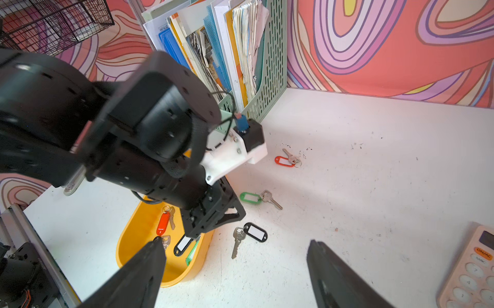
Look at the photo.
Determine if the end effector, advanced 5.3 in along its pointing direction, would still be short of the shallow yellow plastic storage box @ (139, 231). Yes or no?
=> yes
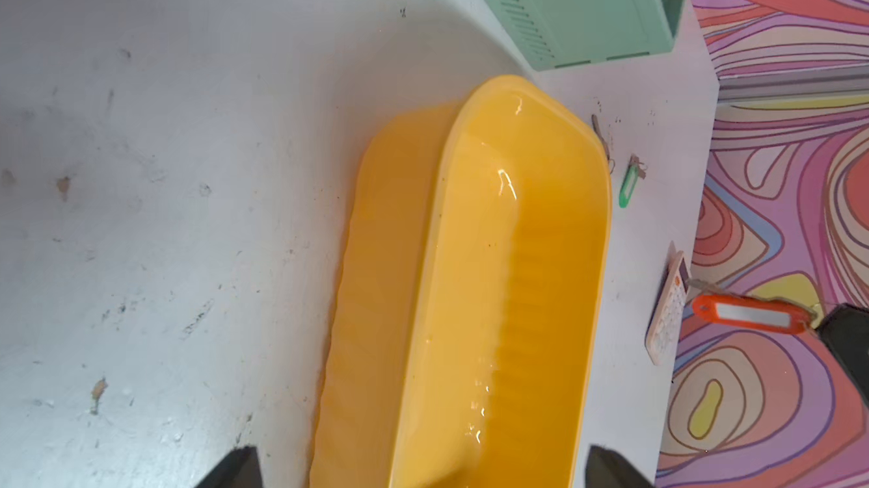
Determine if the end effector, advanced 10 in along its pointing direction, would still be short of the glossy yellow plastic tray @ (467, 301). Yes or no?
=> no
